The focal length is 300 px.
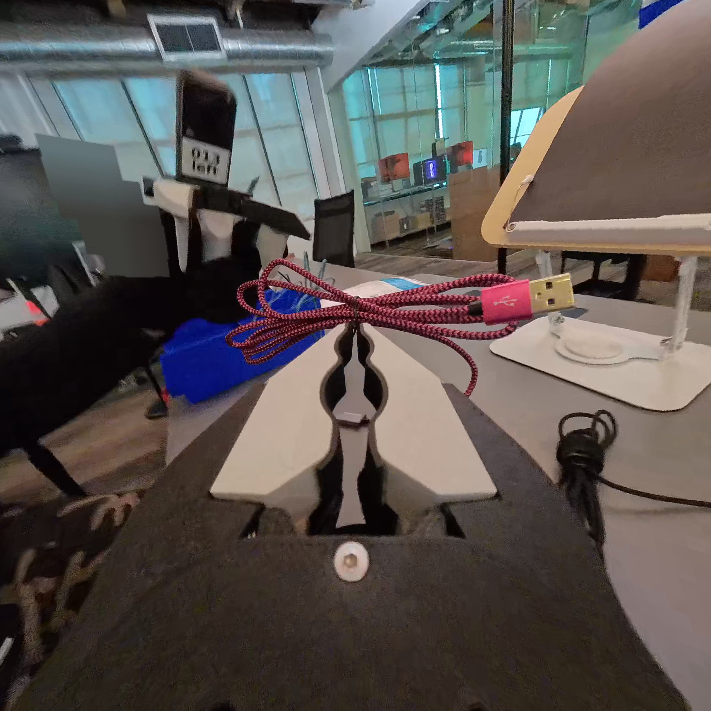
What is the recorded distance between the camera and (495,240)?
1.412ft

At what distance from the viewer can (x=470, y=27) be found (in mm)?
4081

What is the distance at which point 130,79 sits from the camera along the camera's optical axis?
3.70m

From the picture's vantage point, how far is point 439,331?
0.15m

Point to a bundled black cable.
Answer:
[583, 454]

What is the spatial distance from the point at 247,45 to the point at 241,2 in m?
0.34

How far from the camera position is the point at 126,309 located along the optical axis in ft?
1.03

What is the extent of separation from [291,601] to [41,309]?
3.97 metres

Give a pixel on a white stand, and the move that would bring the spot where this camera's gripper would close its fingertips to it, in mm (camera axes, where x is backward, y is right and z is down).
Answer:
(615, 365), offset (-222, 326, 28)

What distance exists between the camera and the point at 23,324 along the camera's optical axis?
2993mm

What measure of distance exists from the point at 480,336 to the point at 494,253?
3.60 m

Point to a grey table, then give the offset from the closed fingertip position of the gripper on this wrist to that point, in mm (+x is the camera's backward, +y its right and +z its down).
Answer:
(521, 409), offset (-195, 193, 78)

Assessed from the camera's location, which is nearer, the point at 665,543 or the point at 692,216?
the point at 665,543

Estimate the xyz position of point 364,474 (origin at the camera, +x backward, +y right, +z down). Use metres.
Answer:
(-0.305, 0.009, 0.122)

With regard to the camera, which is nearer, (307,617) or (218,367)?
(307,617)

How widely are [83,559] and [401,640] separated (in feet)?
1.47

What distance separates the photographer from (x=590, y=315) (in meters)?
0.51

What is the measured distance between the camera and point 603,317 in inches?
19.39

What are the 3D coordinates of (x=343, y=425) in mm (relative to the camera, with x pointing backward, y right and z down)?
(-384, -16, 90)

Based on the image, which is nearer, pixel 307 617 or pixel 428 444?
pixel 307 617
